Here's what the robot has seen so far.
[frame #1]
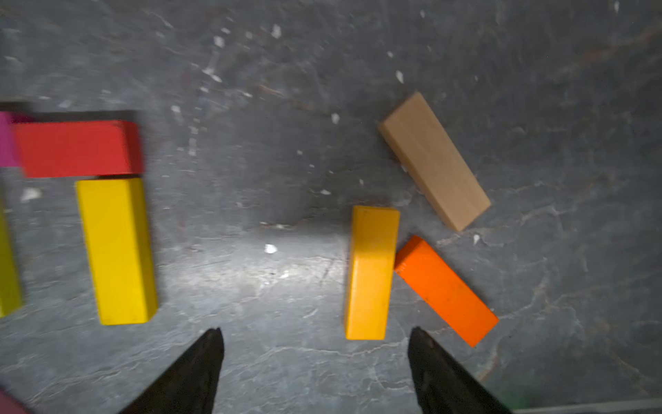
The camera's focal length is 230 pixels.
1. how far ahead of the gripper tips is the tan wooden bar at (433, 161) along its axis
8.9 cm
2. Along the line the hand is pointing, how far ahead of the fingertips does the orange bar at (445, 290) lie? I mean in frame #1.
6.6 cm
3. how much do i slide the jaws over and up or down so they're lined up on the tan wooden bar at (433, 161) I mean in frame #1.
Right 7.3 cm; up 4.4 cm
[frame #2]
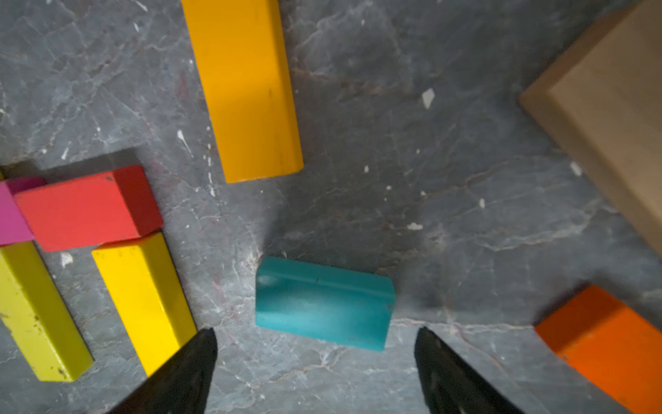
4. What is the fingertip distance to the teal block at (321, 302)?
1.3 cm
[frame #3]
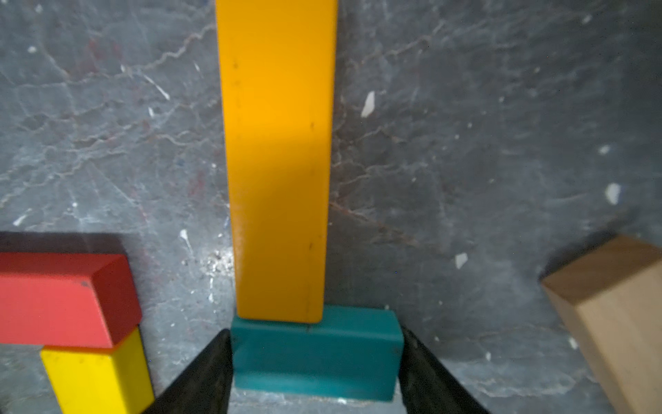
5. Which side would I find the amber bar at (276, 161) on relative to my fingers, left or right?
Left
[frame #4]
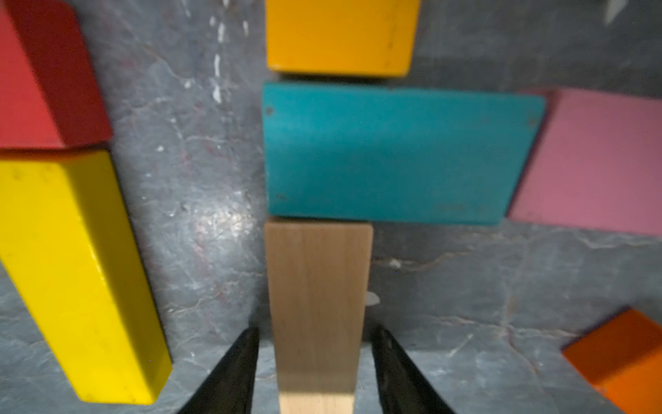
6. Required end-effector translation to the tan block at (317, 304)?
Left 0.2 cm; up 3.0 cm; back 1.0 cm
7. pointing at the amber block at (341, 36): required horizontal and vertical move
Right 0.3 cm; up 9.5 cm
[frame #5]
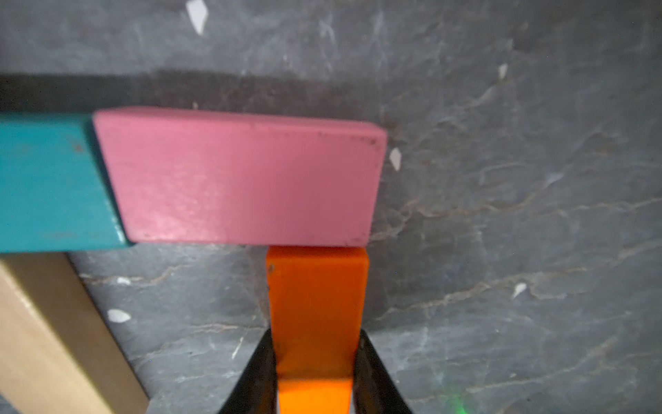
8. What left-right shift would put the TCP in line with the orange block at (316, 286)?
Left 0.2 cm
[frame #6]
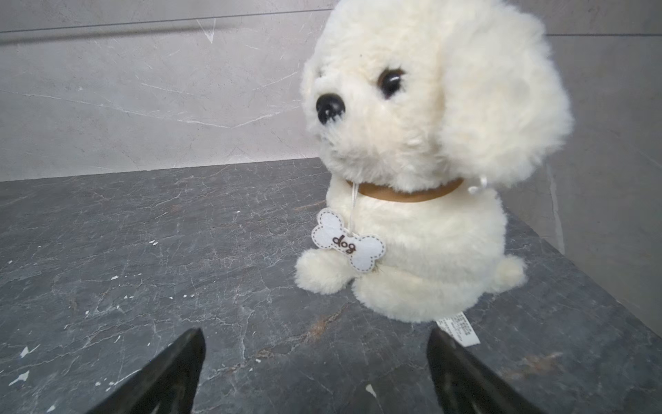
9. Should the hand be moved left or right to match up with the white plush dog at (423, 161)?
Right
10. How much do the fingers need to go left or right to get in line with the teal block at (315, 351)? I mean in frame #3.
Left 0.3 cm
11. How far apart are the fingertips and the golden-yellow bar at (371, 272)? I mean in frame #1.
7.7 cm
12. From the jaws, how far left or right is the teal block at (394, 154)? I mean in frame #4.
Right 1.6 cm
